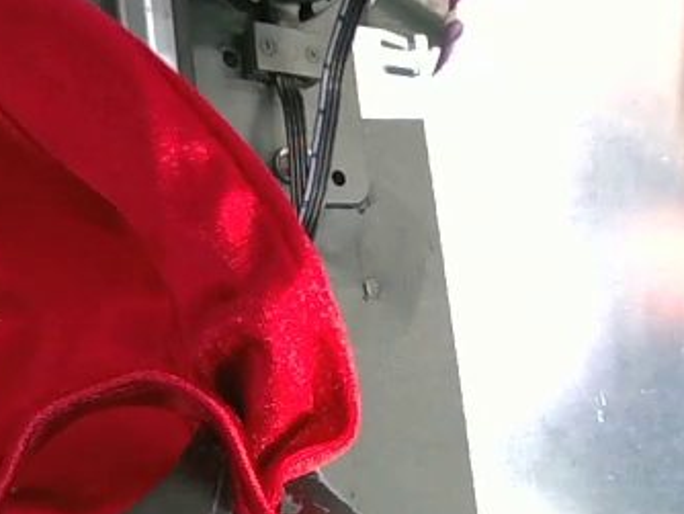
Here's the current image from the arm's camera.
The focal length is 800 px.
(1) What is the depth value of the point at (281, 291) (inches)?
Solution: 4.5 inches
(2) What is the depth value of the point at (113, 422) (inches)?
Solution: 5.2 inches
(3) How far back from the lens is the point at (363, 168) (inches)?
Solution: 12.0 inches
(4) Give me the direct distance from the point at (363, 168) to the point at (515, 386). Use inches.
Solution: 4.5 inches
